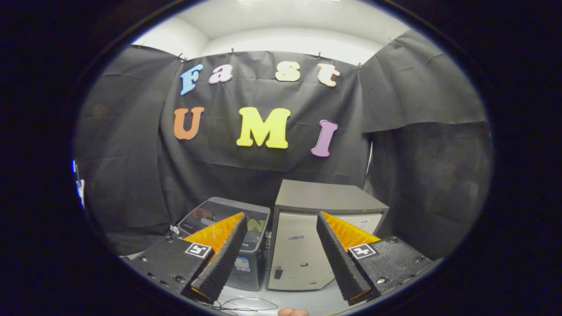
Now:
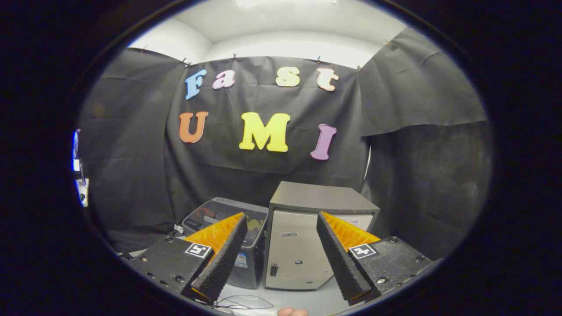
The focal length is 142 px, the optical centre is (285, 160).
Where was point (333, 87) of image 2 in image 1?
[334, 82]
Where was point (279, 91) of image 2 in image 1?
[278, 86]
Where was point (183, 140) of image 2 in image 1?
[178, 137]
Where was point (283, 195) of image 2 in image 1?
[286, 194]
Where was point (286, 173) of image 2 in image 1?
[286, 170]
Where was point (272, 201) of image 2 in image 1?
[277, 202]
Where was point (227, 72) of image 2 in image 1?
[225, 66]
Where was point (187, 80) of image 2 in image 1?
[182, 75]
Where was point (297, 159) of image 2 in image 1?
[297, 156]
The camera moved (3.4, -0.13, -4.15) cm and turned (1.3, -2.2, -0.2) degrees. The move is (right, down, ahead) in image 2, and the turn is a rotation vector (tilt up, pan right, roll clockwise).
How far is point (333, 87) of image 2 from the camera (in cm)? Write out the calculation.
Match in image 1: (334, 82)
Lens distortion: too large to triangulate
Estimated depth ≈ 91.7 cm
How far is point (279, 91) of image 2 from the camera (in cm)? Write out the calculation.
Match in image 1: (278, 86)
Lens distortion: too large to triangulate
Estimated depth ≈ 95.7 cm
